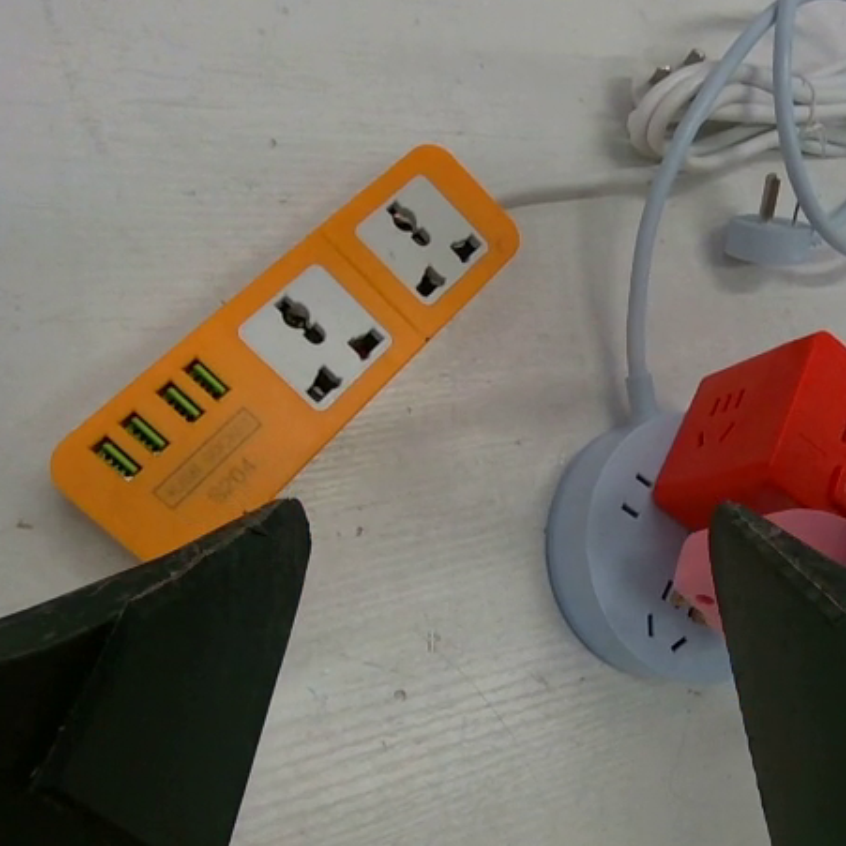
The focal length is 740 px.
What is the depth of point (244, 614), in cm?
12.0
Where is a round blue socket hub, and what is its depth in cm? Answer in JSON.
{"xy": [610, 543], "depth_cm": 25.5}
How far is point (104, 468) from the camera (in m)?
0.190
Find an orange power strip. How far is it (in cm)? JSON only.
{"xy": [235, 409], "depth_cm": 20.7}
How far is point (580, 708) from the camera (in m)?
0.271
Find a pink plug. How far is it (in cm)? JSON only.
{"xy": [693, 578], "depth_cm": 21.6}
